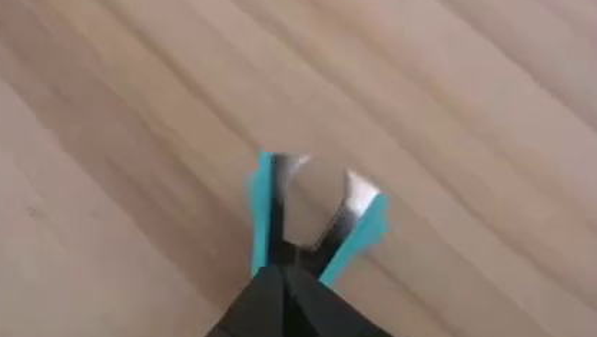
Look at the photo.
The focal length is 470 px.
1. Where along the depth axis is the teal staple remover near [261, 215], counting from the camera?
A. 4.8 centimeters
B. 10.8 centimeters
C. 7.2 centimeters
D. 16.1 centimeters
D.
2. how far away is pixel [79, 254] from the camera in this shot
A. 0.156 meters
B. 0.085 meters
A.
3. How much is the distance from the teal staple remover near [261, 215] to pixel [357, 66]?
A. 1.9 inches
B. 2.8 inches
B.
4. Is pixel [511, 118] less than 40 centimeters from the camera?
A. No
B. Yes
B.
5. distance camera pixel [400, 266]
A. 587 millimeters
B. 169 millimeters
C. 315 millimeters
B.
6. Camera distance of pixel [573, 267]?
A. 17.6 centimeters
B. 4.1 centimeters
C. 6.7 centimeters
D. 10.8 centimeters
A.
